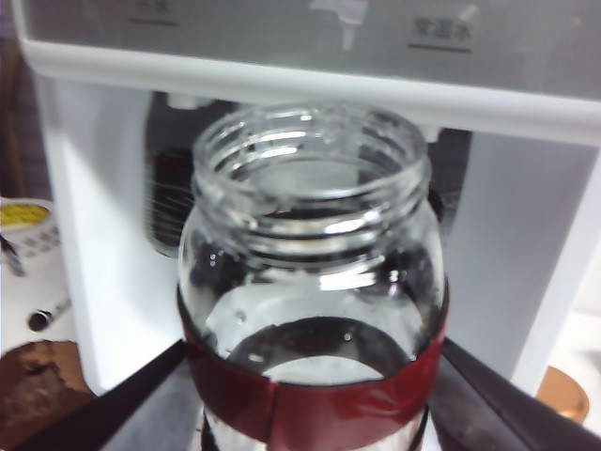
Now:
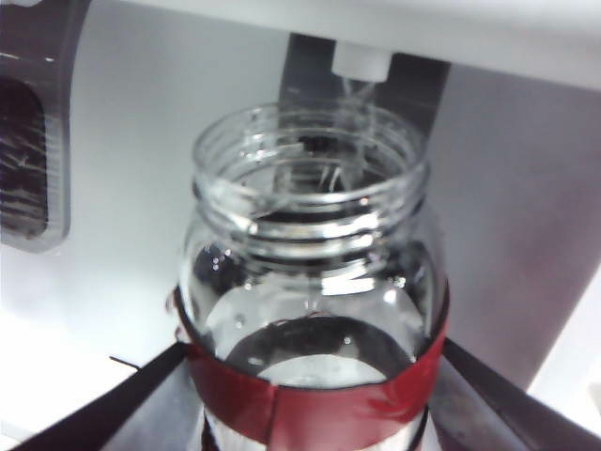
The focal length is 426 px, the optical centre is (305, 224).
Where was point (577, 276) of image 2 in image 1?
[561, 236]
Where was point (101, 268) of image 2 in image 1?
hidden
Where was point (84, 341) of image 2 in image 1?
hidden
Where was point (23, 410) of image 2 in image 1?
hidden
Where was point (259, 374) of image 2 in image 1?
moved
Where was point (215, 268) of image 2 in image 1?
moved
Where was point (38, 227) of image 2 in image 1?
hidden
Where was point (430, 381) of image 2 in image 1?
on the gripper
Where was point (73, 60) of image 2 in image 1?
hidden
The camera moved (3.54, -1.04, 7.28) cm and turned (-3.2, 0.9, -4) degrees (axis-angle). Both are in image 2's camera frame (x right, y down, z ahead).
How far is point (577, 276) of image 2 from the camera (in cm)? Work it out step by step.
Same point in image 1: (561, 236)
Lens distortion: small
Corrected for the turn = (561, 236) rotated by (3.2, -0.9, 4) degrees = (551, 230)
Disparity in y = 230 - 276 = -46 px
Pixels from centre = 230 - 224 = 6 px
Depth = (focal length * move down - pixels from centre * move ahead) / disparity = (426 * (-1.04) - 6 * 7.28) / (-46) = (-443.04 - 43.68) / (-46) = -486.72 / (-46) = 10.6 cm
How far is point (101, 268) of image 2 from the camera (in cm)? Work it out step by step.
Same point in image 1: hidden, so can't triangulate
Depth: about 19.9 cm
